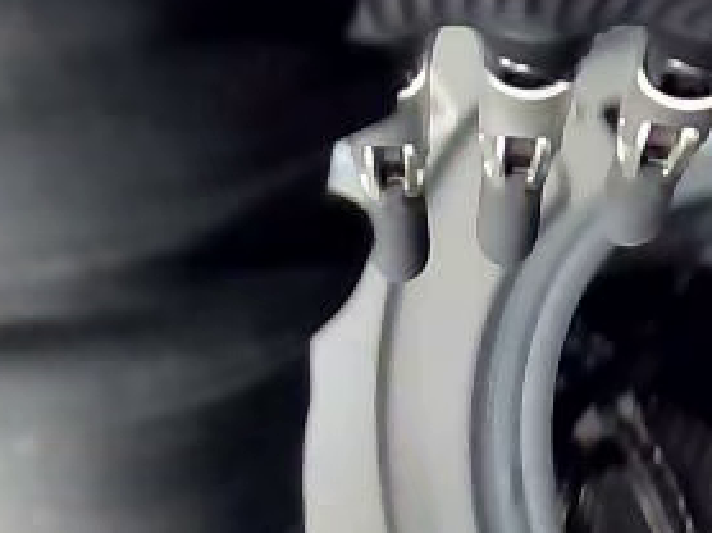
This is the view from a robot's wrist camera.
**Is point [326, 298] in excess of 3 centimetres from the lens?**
Yes.

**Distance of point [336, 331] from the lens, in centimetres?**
29.5 centimetres.

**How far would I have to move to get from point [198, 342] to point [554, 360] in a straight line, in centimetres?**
28.7 centimetres.

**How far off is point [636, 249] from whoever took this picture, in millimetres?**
363 millimetres.

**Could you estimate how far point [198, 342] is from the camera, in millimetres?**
55 millimetres.

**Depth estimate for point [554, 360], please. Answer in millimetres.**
323 millimetres.

